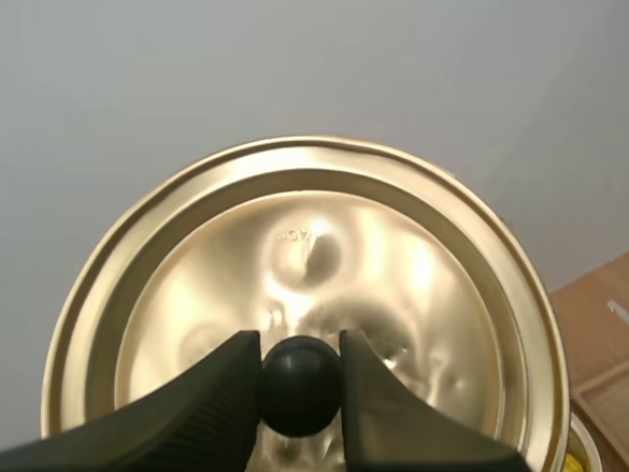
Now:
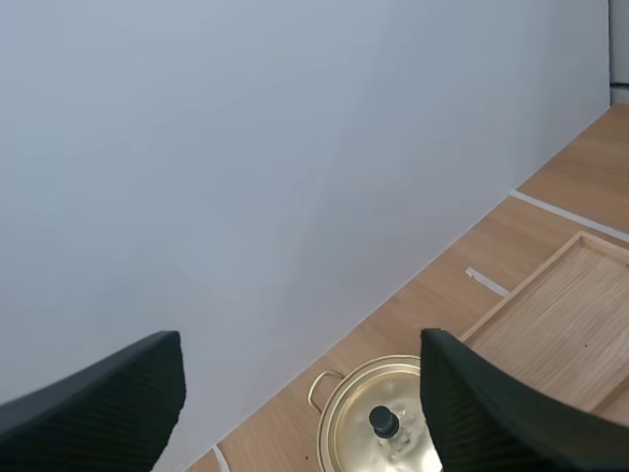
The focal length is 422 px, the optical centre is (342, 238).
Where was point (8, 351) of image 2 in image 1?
hidden
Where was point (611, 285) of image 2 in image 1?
out of view
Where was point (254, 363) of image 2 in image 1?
hidden
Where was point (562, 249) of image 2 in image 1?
out of view
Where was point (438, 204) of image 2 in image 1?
[591, 229]
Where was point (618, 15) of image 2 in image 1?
out of view
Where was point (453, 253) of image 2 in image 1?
[594, 280]
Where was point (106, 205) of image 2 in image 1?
hidden
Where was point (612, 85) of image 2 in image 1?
out of view
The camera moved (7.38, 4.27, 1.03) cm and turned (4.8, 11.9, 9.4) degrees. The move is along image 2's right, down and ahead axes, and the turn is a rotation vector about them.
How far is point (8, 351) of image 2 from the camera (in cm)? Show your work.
Match in image 1: hidden, so can't triangulate
Depth ≈ 40.8 cm
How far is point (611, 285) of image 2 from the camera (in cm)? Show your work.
Match in image 1: out of view, so can't triangulate
Depth ≈ 51.6 cm
